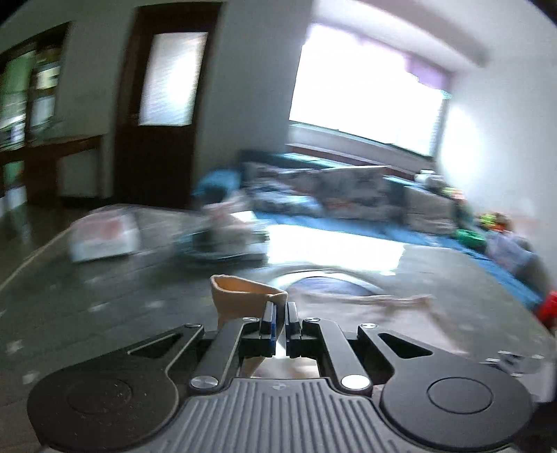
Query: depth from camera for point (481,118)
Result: 200.2 cm
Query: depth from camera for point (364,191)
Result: 207.2 cm
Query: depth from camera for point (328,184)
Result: 204.7 cm
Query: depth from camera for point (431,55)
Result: 214.6 cm
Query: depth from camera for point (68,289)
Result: 29.8 cm
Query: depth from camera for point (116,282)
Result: 34.8 cm
